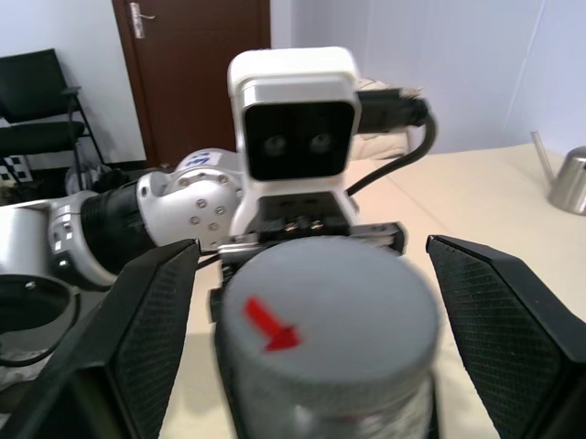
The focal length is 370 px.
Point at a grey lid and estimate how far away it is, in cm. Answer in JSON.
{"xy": [361, 310], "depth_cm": 8.0}
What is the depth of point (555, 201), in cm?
59.3
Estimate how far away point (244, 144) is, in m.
0.133
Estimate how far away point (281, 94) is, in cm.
12.0
